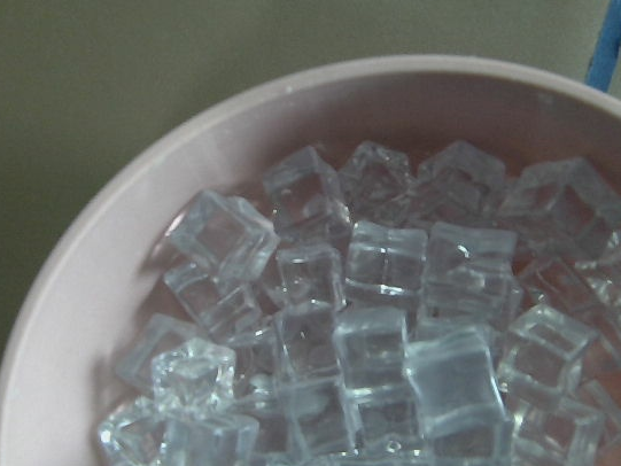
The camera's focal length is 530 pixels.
the surface at <537, 105> depth from viewpoint:
0.124 meters
the surface at <280, 352> distance from the surface at <334, 342>:
0.018 meters
the surface at <91, 70> depth:
0.210 meters
the surface at <280, 352> distance from lens:
0.168 meters
the surface at <334, 342> depth estimate:
0.162 meters
camera depth of the surface at <102, 13>:
0.208 meters
estimated depth of the surface at <212, 370>:
0.158 meters
